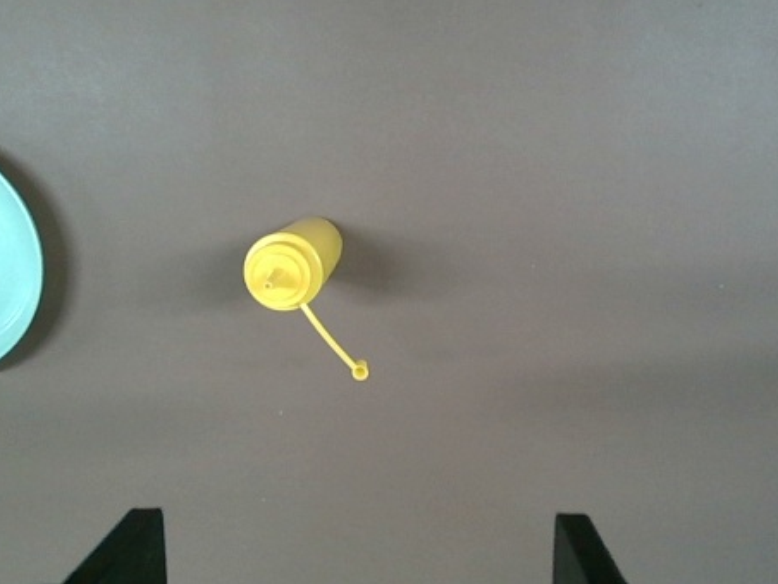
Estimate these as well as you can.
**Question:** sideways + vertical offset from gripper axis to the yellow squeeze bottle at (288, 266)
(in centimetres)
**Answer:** Move 5.7 cm to the left and 4.4 cm up.

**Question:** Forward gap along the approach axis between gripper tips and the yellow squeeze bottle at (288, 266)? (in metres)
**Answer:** About 0.233 m.

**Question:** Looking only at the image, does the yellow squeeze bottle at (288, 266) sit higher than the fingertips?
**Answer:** Yes.

